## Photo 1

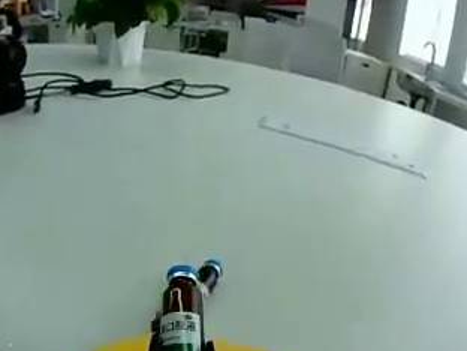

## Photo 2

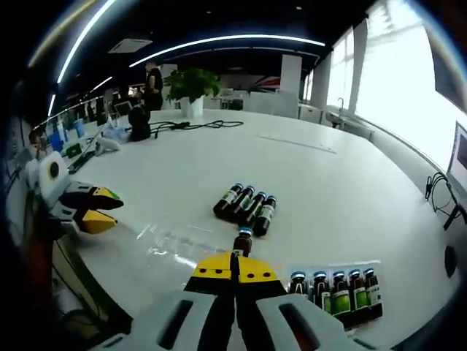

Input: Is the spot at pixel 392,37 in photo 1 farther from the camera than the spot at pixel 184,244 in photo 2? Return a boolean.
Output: true
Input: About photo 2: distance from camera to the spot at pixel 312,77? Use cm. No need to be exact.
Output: approximately 430 centimetres
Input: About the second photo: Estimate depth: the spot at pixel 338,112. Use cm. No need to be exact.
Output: approximately 235 centimetres
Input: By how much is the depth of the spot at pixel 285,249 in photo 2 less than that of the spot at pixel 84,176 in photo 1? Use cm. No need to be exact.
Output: 15 centimetres
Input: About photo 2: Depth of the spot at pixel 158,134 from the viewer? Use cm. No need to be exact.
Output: approximately 55 centimetres
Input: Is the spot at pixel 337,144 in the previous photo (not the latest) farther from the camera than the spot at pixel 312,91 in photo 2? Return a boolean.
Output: false
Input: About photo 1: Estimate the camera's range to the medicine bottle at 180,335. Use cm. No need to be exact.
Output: approximately 10 centimetres
